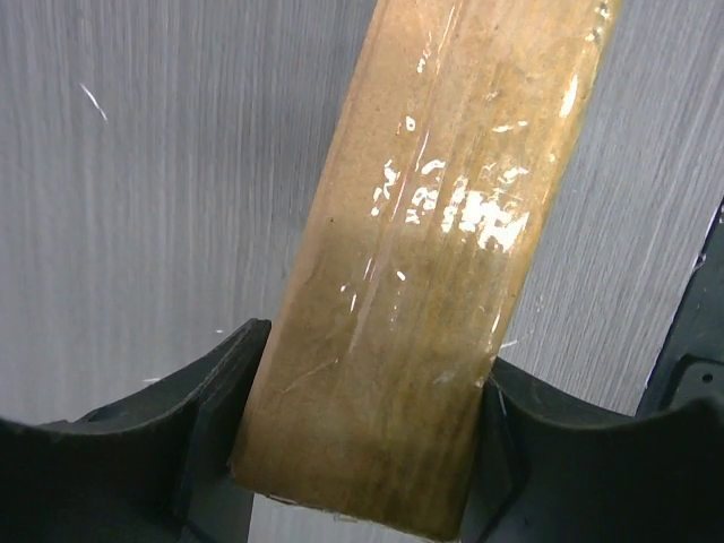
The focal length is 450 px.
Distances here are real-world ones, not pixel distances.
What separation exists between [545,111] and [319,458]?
3.48 inches

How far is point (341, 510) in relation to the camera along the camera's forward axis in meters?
0.093

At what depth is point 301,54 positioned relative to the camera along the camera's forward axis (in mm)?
248

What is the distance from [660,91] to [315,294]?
24.8 centimetres

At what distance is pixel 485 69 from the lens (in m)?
0.095

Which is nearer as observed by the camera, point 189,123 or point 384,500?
point 384,500

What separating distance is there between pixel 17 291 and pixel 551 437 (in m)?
0.357

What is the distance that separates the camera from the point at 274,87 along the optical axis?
25.4 cm

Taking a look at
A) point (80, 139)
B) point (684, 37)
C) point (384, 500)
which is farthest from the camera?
point (80, 139)

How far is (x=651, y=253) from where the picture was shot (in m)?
0.265

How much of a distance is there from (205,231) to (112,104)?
0.299 feet

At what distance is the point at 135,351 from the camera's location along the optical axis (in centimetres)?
30.9

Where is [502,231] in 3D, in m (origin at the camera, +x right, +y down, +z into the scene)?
(0.030, -0.009, 0.096)

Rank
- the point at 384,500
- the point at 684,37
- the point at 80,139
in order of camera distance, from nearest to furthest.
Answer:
1. the point at 384,500
2. the point at 684,37
3. the point at 80,139

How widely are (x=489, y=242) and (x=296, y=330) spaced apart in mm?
46

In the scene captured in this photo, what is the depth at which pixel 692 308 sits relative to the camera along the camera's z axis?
0.891 ft

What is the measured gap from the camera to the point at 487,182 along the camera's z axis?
0.313ft

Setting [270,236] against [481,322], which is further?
[270,236]

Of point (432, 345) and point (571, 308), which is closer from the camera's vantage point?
point (432, 345)

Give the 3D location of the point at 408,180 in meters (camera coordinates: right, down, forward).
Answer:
(0.010, -0.020, 0.095)

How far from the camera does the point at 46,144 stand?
0.272 m

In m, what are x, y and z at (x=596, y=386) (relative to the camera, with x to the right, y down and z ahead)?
(0.155, 0.074, 0.292)

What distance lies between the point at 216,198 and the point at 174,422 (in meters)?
0.226
